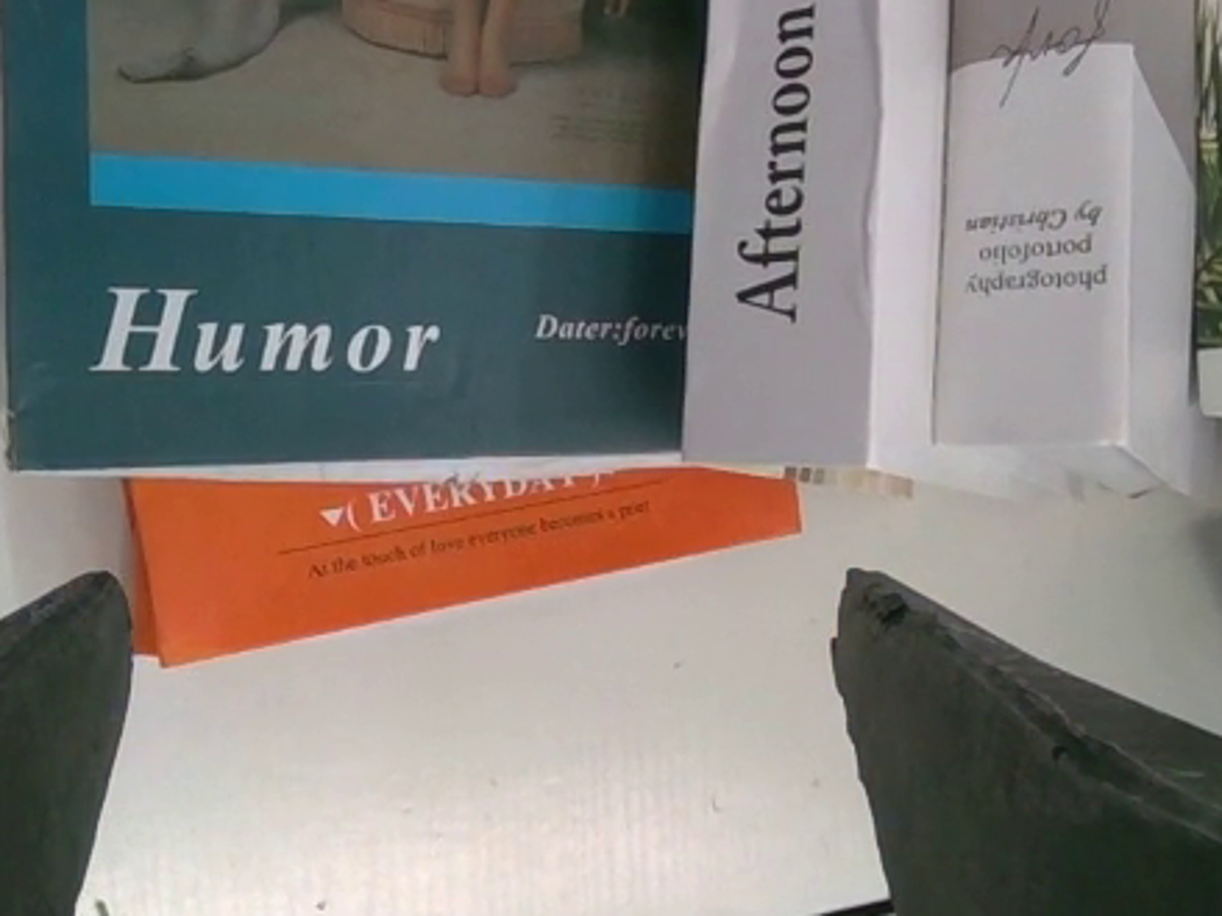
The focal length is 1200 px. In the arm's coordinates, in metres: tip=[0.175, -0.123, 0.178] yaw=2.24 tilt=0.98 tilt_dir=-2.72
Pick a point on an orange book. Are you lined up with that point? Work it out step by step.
Orange book: at (463, 544)
Spot straight below the gripper: (281, 560)
Offset right in the image ≈ 0.046 m
Offset up in the image ≈ 0.003 m
Image right, in the arm's axes = (cos(yaw), sin(yaw)) = (cos(2.24), sin(2.24)) = (-0.620, 0.784)
Image up, in the arm's axes = (-sin(yaw), cos(yaw)) = (-0.784, -0.620)
Move = offset right · image right + offset up · image up = 0.046 · (-0.620, 0.784) + 0.003 · (-0.784, -0.620) = (-0.031, 0.034) m
Goal = tip + move = (0.175, -0.123) + (-0.031, 0.034) = (0.144, -0.089) m
Length of the move = √((-0.031)² + 0.034²) = 0.046 m
Lined up (within 0.02 m)? 0.046 ≥ 0.02, so no
